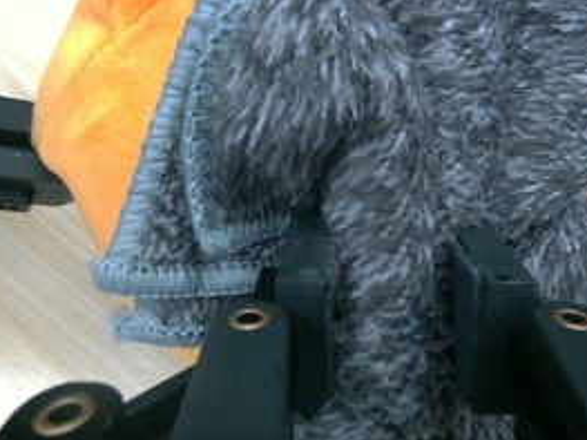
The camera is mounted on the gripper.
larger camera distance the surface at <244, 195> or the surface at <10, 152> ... The surface at <10, 152>.
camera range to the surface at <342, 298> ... 8 cm.
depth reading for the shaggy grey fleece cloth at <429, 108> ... 8 cm.
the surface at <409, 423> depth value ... 8 cm.
